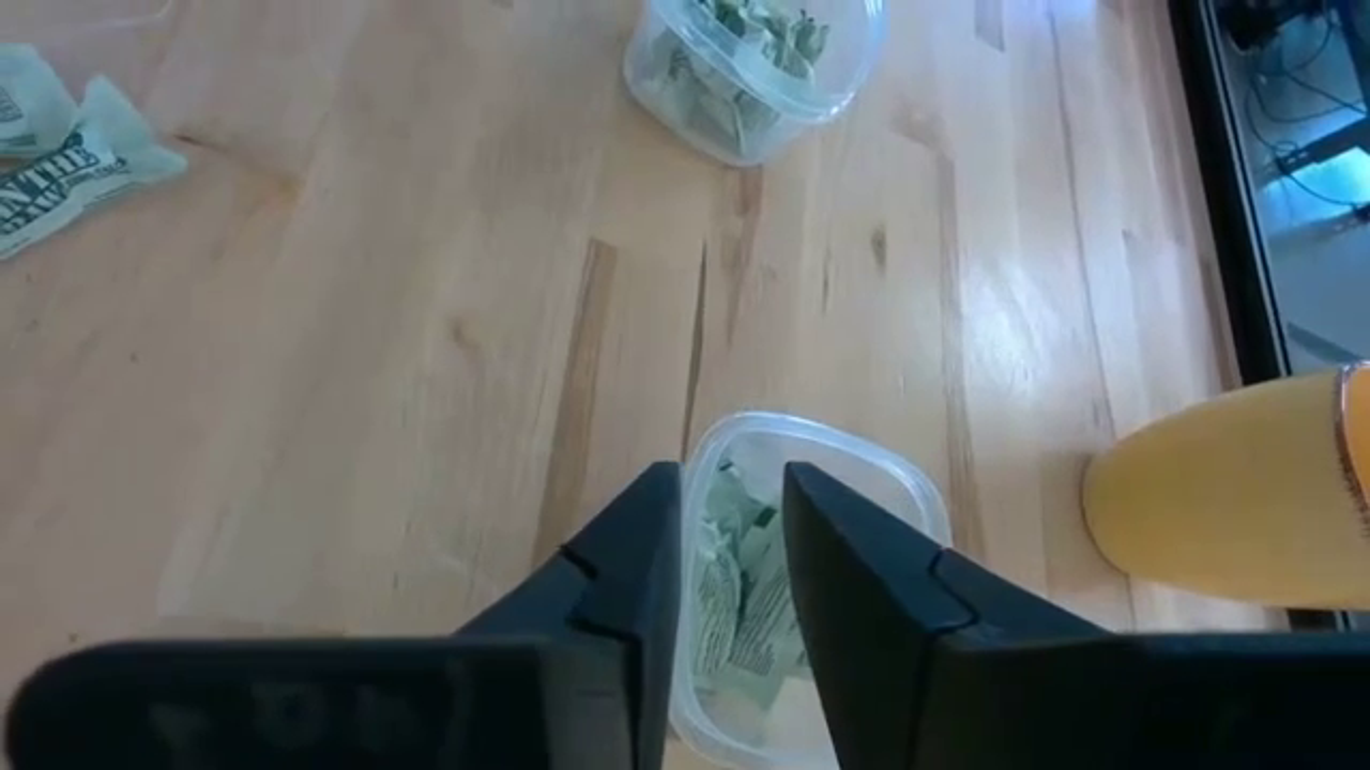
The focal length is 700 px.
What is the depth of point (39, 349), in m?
0.17
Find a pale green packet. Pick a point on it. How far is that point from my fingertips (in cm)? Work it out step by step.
Where the fingertips would meet: pixel (750, 500), depth: about 10.9 cm
Pale green packet: pixel (35, 99), depth: about 17.3 cm
Forward = object depth - fingertip depth = 17.3 - 10.9 = 6.4 cm
Right of the fingertips: about -17.2 cm
Down from the fingertips: about -8.9 cm
Total distance = sqrt(forward^2 + right^2 + down^2) = sqrt(6.4^2 + (-17.2)^2 + (-8.9)^2) = 20.4 cm
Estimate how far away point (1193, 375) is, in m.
0.39
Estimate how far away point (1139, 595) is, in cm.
31.6
